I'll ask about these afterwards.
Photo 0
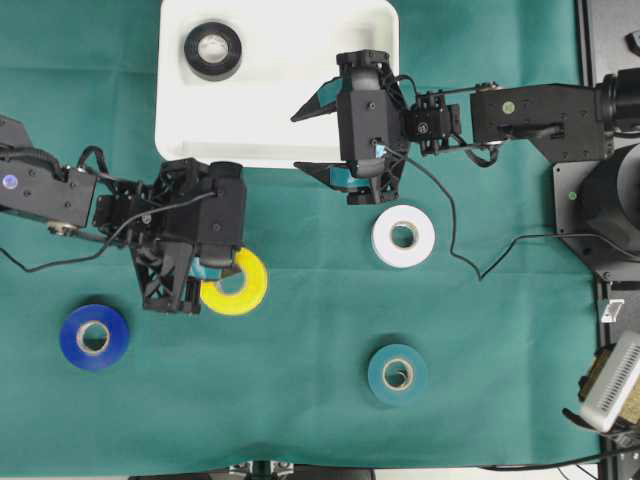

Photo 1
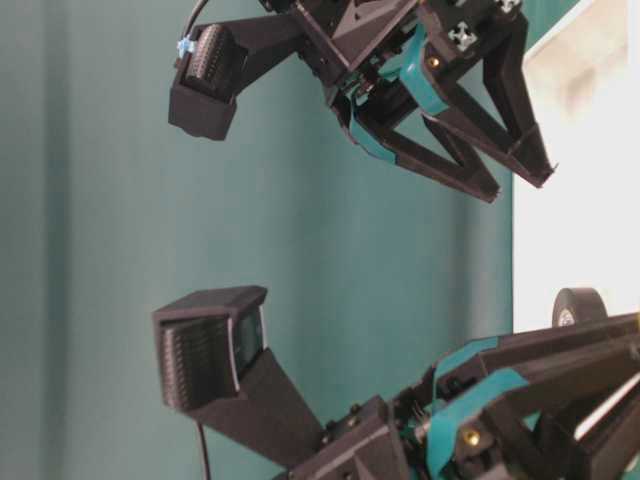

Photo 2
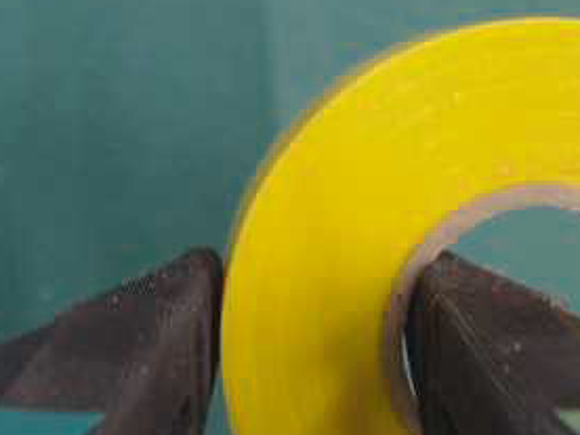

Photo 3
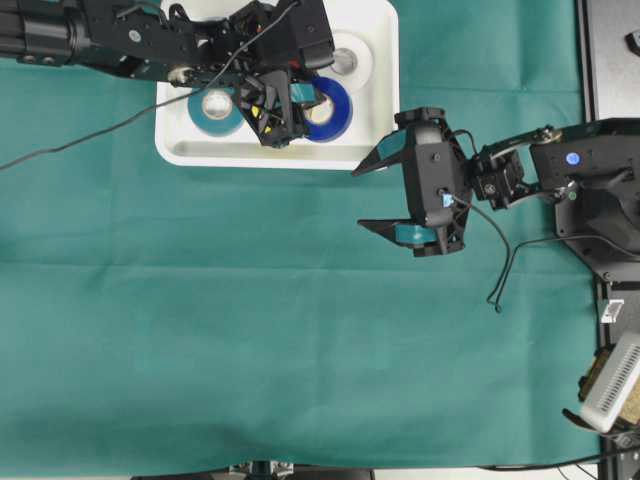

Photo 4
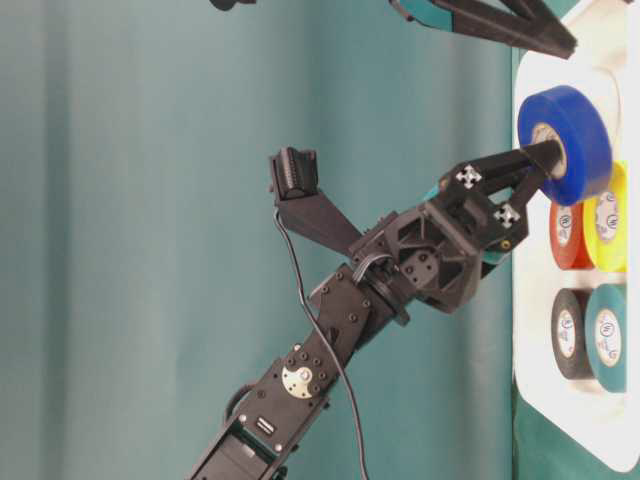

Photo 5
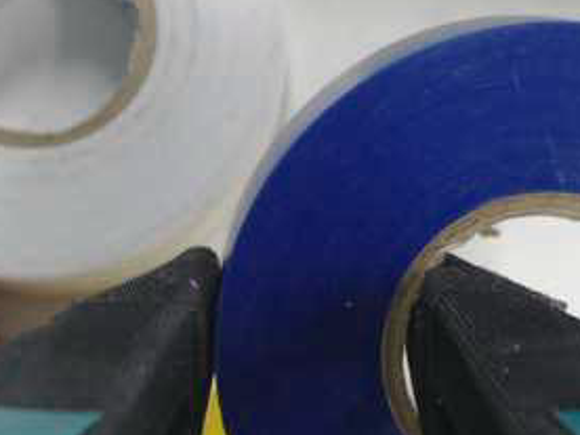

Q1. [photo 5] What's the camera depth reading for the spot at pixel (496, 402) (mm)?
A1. 105

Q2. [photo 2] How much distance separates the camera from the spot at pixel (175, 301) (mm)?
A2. 136

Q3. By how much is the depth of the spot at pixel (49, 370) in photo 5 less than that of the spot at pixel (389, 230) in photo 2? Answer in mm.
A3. 27

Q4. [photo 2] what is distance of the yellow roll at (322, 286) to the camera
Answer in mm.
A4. 144

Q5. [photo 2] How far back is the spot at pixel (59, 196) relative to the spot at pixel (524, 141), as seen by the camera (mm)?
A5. 97

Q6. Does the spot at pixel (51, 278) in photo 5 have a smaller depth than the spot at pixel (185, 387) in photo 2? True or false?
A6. False.

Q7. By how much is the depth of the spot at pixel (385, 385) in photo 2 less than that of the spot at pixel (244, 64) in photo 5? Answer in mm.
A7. 56

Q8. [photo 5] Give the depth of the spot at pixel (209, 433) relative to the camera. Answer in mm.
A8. 189

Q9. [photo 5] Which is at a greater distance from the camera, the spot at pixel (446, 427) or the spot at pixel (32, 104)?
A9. spot at pixel (32, 104)

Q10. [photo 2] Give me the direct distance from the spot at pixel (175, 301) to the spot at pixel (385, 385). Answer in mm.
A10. 26

